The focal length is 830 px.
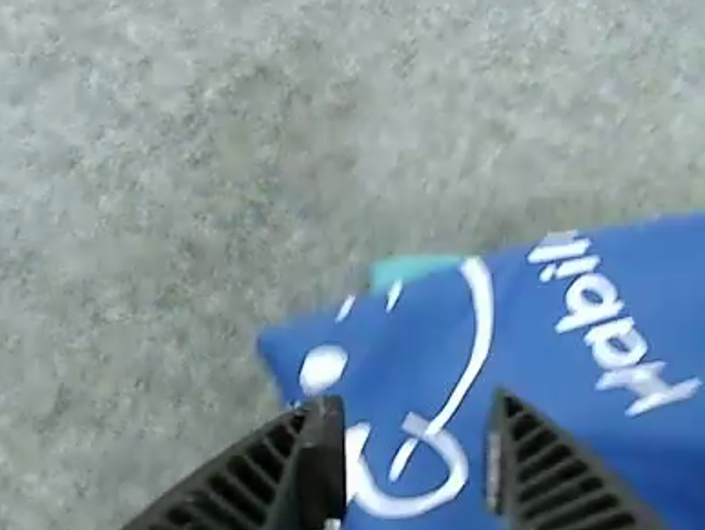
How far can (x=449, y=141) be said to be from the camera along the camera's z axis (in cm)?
31.7

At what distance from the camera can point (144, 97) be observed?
11.65 inches

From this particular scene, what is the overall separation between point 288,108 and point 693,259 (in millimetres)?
157

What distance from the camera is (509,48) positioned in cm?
34.2

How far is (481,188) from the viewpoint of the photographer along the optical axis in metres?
0.310

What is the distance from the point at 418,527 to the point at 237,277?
0.109m

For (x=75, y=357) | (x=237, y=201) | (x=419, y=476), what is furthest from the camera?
(x=237, y=201)

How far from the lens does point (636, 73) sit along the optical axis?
34.9cm

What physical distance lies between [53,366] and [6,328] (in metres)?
0.018

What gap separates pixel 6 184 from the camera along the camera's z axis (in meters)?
0.269

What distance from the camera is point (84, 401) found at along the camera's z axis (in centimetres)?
24.5

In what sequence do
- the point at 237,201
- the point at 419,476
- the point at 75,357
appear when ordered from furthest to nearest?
the point at 237,201
the point at 75,357
the point at 419,476

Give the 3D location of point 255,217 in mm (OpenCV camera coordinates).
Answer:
(-33, -16, 282)

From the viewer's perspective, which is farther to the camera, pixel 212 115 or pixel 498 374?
pixel 212 115

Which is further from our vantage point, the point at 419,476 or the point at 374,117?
the point at 374,117

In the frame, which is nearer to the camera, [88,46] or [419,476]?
[419,476]

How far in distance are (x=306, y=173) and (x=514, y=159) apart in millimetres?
83

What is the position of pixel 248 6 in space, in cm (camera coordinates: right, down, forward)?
(-4.0, -10.0, 32.5)

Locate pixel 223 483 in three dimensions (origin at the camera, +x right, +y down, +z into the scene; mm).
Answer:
(-17, 28, 107)

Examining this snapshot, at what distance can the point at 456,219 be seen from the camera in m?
0.301

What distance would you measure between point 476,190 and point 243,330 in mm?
105

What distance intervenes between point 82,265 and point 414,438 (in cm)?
12.4

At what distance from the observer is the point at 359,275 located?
281 mm
